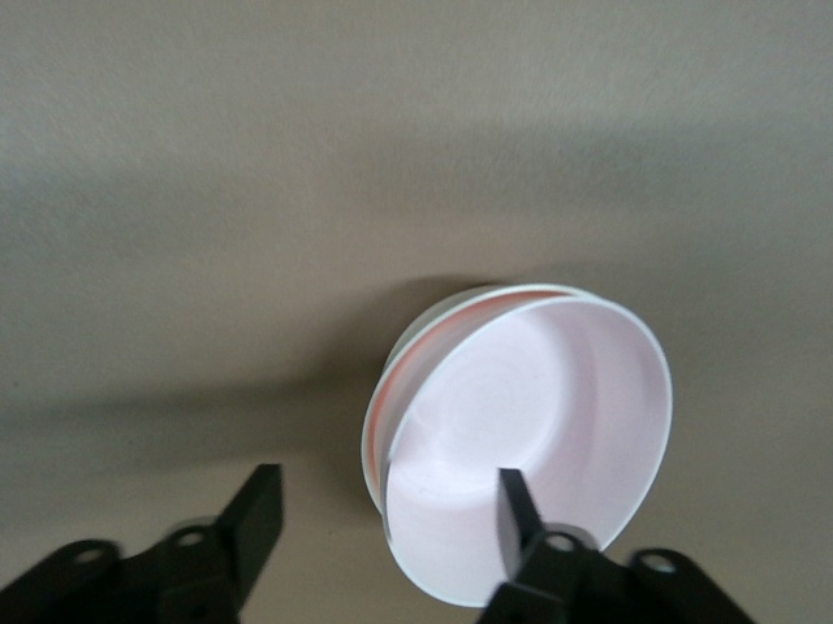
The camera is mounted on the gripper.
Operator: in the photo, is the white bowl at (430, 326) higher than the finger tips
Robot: Yes
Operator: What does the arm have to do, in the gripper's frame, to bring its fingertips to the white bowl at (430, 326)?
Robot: 1.3cm to the right, then 5.9cm up, then 0.8cm forward
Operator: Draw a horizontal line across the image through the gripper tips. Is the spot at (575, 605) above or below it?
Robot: Below
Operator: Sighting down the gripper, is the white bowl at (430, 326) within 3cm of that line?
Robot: No
